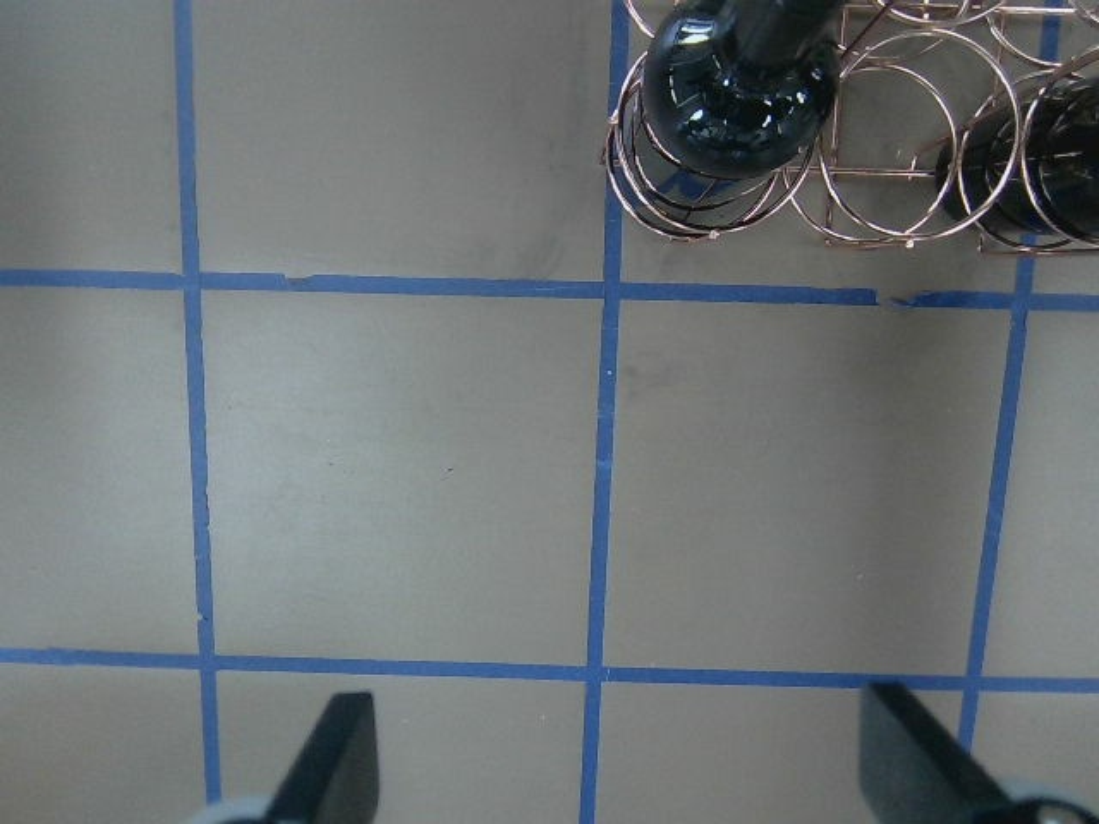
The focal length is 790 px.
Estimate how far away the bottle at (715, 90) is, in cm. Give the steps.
Physical span ~ 6.9 cm
Edge pixels: (643, 90), (835, 90)
Span in pixels = 835 - 643 = 192 px
Depth = focal length * physical span / span in pixels = 790 * 6.9 / 192 = 28.4 cm
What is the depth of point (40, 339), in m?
0.468
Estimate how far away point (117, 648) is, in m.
0.501
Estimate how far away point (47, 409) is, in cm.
47.5
